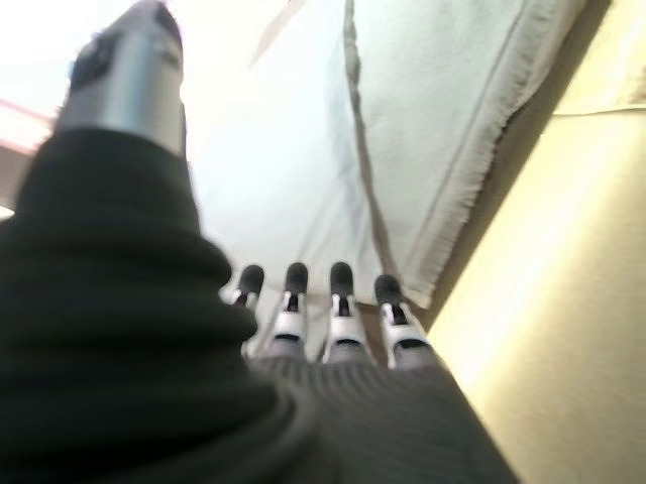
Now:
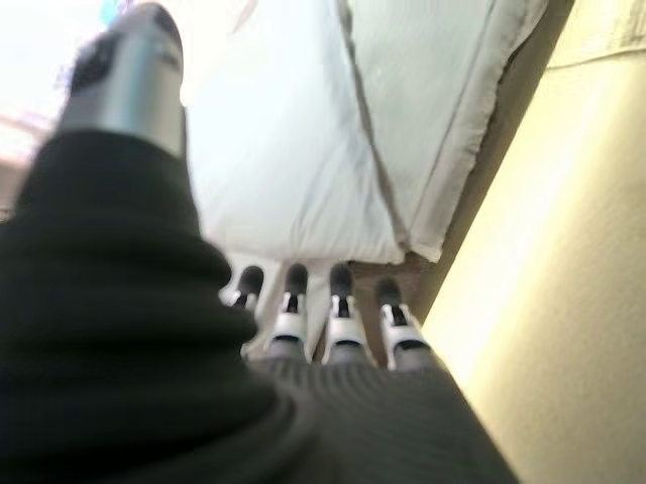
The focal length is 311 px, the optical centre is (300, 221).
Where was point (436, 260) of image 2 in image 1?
[426, 307]
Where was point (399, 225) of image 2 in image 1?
[392, 270]
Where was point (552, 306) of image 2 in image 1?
[540, 360]
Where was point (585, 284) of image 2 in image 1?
[574, 343]
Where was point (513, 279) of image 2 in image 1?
[505, 329]
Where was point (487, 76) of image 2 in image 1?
[484, 136]
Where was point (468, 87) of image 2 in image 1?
[465, 145]
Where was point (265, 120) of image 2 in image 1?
[275, 160]
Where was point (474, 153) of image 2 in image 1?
[469, 208]
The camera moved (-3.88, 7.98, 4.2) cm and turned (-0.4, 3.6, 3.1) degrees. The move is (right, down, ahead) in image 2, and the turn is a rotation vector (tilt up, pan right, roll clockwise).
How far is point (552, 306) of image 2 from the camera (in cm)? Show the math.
Same point in image 1: (540, 360)
Lens distortion: too large to triangulate
Depth ≈ 59.9 cm
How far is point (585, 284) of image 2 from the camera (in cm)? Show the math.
Same point in image 1: (574, 343)
Lens distortion: too large to triangulate
Depth ≈ 57.7 cm
